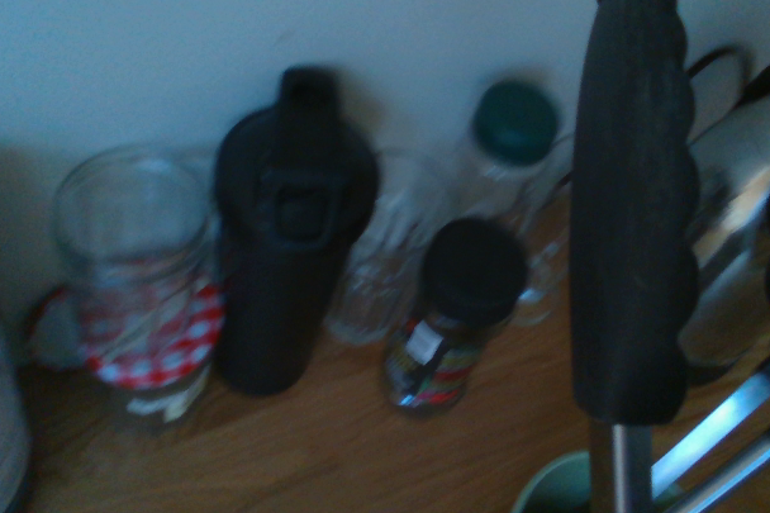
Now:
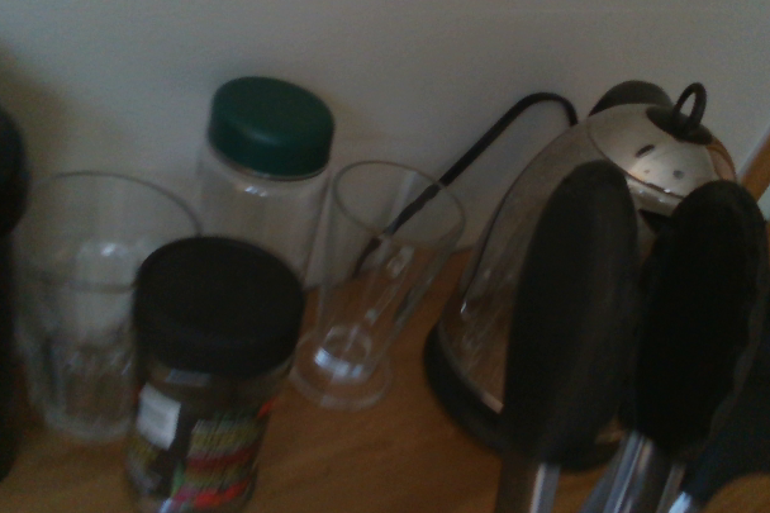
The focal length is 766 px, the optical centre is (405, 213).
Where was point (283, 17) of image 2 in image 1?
[528, 29]
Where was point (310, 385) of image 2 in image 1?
hidden
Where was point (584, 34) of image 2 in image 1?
out of view
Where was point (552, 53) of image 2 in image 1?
[735, 14]
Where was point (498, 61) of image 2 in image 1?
[687, 27]
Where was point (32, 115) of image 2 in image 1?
[365, 116]
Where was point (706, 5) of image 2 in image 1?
out of view
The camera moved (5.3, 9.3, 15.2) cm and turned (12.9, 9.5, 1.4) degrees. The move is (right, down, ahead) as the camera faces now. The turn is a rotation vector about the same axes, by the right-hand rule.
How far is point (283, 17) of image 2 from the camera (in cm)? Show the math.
In image 1: (528, 29)
Lens distortion: small
Without the rotation = (528, 29) rotated by (-12.9, -9.5, -1.4) degrees = (396, 205)
Shift in y = 205 - 17 = 188 px
Pixels from centre = 205 - 213 = -8 px
Depth = (focal length * move down - pixels from centre * move ahead) / shift = (766 * 9.3 - (-8) * 15.2) / 188 = (7123.8 - (-121.6)) / 188 = 7245.4 / 188 = 38.5 cm
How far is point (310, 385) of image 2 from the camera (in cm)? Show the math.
In image 1: hidden, so can't triangulate
Depth by eye: about 45.5 cm
